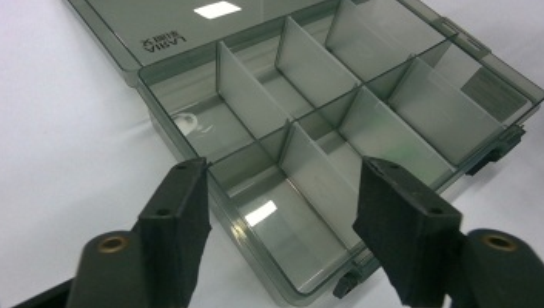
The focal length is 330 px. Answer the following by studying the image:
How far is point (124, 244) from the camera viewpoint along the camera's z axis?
0.07 metres

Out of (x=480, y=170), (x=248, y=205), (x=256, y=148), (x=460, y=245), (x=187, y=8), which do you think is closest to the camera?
(x=460, y=245)

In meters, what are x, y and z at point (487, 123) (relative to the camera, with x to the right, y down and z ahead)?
(0.117, -0.016, 0.186)

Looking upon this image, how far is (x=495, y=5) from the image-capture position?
1.077 feet

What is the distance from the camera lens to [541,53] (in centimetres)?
29.9

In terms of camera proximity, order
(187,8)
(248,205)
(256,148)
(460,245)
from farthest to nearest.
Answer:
(187,8) → (248,205) → (256,148) → (460,245)

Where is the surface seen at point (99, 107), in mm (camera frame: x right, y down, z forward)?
(-104, -28, 197)

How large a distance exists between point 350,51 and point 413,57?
0.160 feet

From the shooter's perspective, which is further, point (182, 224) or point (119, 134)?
point (119, 134)

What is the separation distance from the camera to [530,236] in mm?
200

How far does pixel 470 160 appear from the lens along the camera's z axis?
167 mm

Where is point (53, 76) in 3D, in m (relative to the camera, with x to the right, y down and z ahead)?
(-0.137, -0.049, 0.203)

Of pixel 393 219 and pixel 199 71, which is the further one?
pixel 199 71

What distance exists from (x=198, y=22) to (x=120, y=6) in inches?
2.24

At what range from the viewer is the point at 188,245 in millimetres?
78

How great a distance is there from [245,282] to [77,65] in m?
0.17

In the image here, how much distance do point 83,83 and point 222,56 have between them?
0.307 ft

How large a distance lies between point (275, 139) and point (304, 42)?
72 mm

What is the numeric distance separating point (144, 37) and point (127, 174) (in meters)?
0.10

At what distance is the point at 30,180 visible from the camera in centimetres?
16.7

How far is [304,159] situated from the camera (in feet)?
0.55

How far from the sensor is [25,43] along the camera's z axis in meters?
0.21
